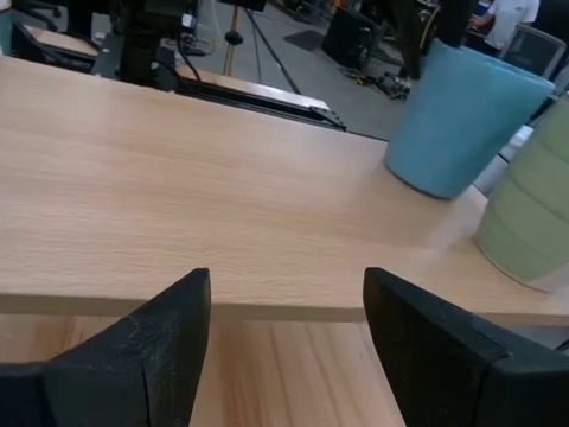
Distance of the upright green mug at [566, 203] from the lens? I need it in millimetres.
Approximately 217 millimetres.
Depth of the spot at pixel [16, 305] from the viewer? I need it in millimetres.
Approximately 127 millimetres.
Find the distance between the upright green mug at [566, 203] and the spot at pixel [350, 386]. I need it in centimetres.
Approximately 20.6 centimetres.
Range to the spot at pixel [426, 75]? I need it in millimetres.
Approximately 288 millimetres.
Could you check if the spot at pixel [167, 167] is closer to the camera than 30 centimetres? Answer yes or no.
Yes.
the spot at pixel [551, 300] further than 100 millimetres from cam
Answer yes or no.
Yes.
